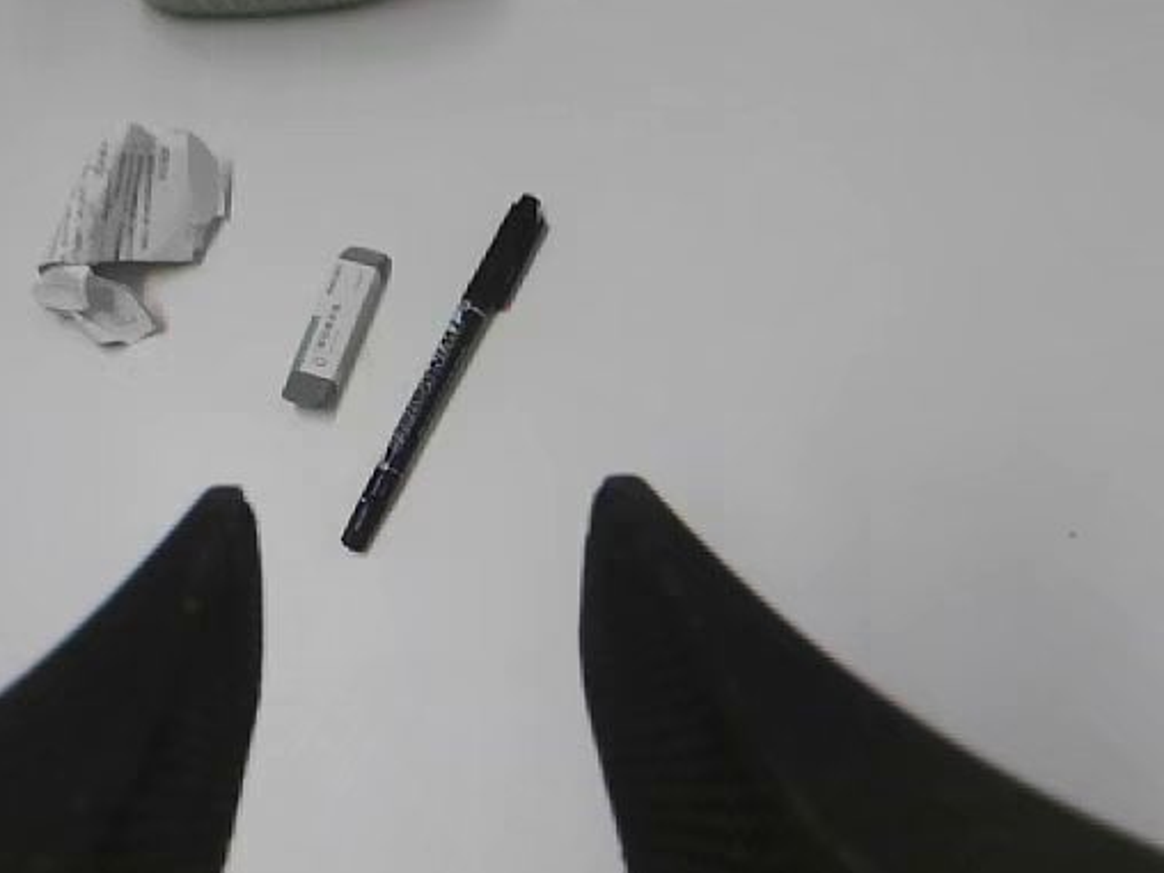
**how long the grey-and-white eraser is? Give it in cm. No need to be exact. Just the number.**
6

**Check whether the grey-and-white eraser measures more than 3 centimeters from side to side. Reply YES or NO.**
NO

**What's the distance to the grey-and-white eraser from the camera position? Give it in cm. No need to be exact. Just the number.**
38

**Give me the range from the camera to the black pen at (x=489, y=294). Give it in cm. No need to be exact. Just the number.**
38

